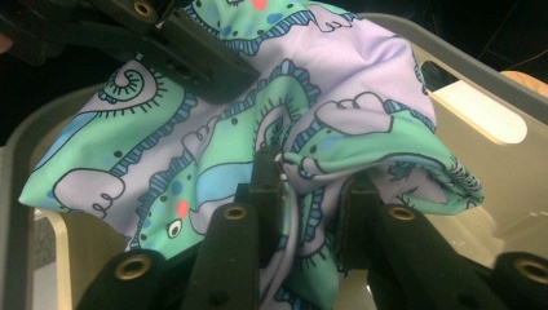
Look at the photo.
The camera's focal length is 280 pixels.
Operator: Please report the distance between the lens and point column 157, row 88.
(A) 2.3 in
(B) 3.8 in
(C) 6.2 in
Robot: B
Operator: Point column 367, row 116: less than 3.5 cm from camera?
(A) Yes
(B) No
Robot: B
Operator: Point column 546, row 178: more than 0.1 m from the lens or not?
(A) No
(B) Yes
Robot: B
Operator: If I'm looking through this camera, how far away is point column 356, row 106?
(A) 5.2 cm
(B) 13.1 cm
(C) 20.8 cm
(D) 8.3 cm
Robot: D
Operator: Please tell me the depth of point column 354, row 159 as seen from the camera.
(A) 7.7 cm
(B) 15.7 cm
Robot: A
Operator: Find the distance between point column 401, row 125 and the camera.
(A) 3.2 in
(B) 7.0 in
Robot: A
